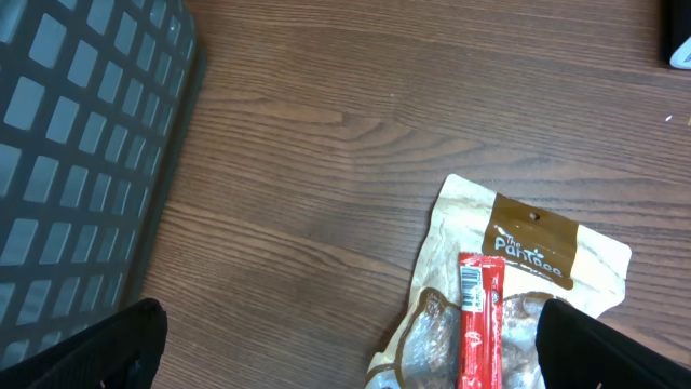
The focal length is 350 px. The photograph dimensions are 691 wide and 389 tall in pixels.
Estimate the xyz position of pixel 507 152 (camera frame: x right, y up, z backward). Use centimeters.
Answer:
(14.3, 3.8, -30.9)

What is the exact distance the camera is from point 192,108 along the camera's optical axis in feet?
1.175

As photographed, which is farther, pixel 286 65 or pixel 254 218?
pixel 286 65

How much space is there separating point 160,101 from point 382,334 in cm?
27.1

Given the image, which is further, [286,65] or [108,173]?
[286,65]

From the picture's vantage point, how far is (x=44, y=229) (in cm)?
20.7

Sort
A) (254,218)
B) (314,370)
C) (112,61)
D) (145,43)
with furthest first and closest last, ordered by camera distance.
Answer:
(254,218)
(314,370)
(145,43)
(112,61)

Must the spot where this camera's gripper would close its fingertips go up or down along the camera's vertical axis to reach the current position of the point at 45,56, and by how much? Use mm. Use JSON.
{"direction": "up", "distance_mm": 109}

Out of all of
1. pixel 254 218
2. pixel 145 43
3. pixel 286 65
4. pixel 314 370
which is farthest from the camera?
pixel 286 65

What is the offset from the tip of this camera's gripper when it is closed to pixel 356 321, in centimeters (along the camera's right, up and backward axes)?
(1.0, -7.4, -20.5)

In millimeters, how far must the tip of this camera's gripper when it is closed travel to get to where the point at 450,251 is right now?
200

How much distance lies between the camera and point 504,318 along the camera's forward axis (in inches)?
10.26

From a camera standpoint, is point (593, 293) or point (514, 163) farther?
point (514, 163)

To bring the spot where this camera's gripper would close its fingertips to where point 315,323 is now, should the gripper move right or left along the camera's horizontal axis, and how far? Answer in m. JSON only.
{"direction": "left", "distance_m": 0.026}

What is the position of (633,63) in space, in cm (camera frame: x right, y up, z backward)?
(25.4, 11.8, -30.8)

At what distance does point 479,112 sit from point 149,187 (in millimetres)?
300

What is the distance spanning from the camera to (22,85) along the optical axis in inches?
7.07

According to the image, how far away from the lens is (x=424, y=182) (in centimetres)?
31.4

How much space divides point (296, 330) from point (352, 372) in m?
0.059

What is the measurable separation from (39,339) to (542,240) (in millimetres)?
360

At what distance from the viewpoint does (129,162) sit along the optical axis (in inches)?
10.54

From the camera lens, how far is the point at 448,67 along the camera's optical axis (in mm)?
331

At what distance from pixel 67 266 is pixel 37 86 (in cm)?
11.5

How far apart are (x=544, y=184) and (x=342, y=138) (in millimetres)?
182

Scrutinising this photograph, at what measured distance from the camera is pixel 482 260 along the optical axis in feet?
0.870

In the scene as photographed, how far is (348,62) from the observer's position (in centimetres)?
34.6

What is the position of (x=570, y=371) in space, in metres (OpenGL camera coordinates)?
(0.048, -0.038, -0.074)
